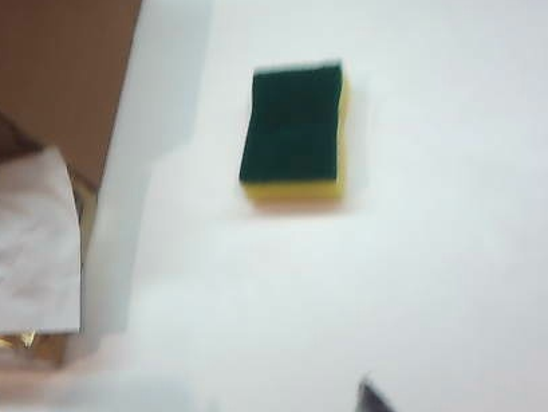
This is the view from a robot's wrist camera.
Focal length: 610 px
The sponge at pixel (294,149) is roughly 69 millimeters across.
